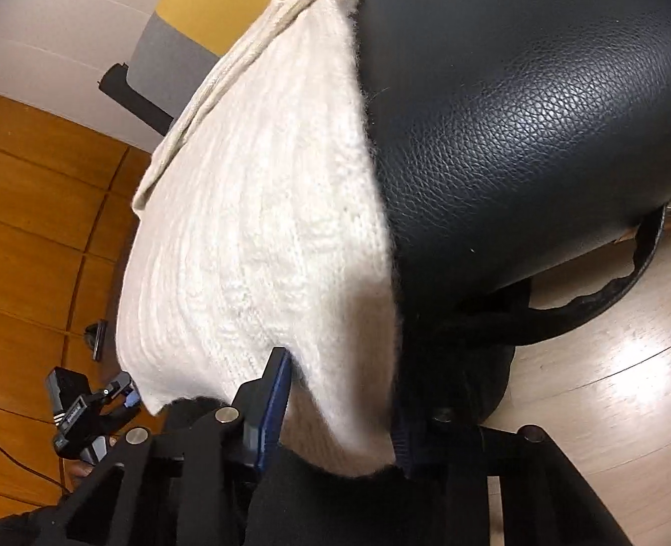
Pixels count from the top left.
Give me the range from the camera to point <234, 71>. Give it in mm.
237 mm.
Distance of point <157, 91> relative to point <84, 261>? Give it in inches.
33.5 in.
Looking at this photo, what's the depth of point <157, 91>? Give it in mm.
1008 mm.
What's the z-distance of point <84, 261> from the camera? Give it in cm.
109.7 cm.
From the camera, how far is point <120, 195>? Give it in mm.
1338 mm.
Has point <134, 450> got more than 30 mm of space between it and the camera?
Yes.
